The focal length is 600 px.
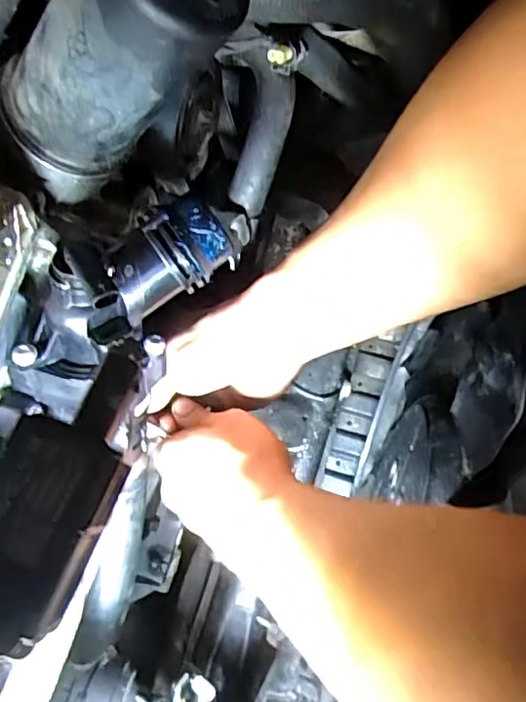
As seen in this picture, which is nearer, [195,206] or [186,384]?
[195,206]

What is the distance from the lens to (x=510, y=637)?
4.64 inches

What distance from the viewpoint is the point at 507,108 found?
0.641 ft

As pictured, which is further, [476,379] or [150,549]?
[150,549]

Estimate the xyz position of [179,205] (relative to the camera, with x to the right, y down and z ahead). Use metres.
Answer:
(-0.040, -0.071, 0.284)

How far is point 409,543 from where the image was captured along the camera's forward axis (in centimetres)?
16.6

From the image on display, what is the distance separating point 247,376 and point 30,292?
0.13m

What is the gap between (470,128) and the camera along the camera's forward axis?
0.676 feet

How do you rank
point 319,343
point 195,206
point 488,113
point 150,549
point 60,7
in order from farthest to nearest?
1. point 150,549
2. point 319,343
3. point 195,206
4. point 60,7
5. point 488,113

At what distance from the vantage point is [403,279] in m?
0.26

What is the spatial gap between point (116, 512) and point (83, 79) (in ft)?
0.82

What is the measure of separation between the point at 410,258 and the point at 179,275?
108 millimetres

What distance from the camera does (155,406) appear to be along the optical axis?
1.257 ft

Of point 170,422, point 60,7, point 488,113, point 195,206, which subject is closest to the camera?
point 488,113

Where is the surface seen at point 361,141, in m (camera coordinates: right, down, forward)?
(0.113, -0.242, 0.669)

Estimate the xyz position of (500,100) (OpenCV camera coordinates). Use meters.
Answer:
(0.080, -0.085, 0.196)

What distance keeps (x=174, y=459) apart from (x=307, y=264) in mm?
146

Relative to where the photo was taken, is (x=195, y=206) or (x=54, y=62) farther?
(x=195, y=206)

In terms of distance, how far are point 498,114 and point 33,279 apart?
0.25 metres

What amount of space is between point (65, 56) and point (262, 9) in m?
0.11

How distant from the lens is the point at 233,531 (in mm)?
314

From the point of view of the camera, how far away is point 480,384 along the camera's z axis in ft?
1.16

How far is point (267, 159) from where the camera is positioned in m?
0.39
